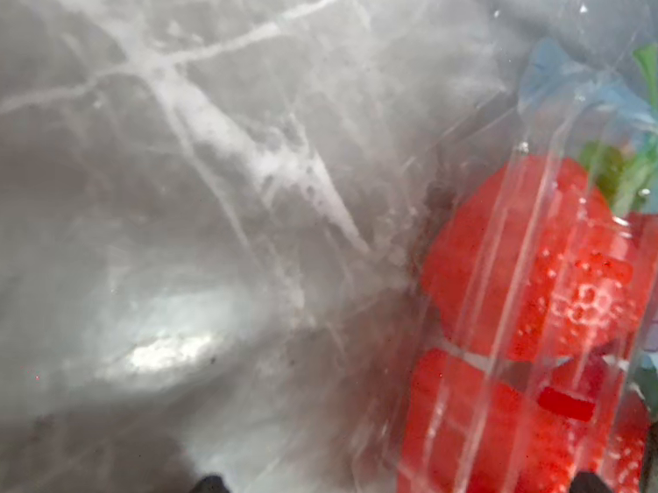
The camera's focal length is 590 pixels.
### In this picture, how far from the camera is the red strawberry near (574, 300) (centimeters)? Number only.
11.6

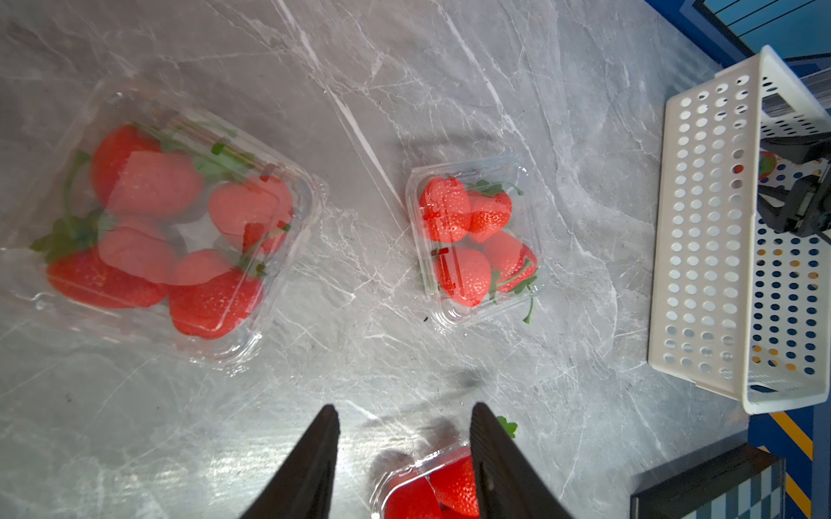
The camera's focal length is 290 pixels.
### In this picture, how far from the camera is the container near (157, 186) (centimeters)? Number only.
12.6

